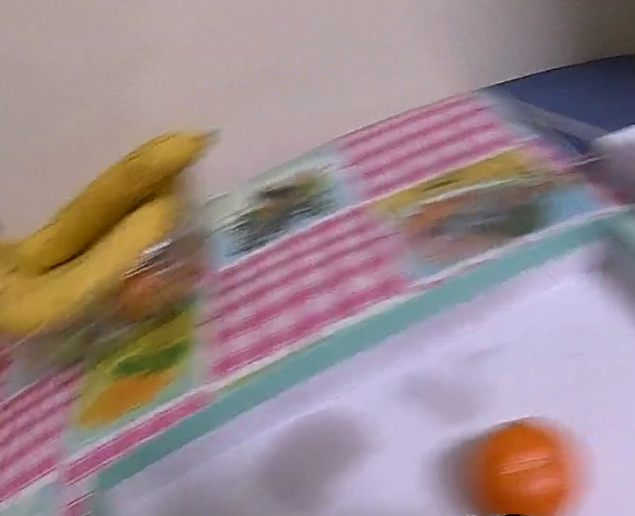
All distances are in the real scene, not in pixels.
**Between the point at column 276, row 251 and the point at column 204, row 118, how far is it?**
Approx. 0.164m

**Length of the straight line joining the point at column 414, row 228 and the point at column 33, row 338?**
Approx. 0.276m

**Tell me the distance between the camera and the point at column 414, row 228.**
Approx. 0.327m

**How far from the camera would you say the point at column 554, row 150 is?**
Approx. 0.351m

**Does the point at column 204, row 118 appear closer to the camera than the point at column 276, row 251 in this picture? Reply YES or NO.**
NO

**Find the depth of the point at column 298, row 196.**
Approx. 0.432m

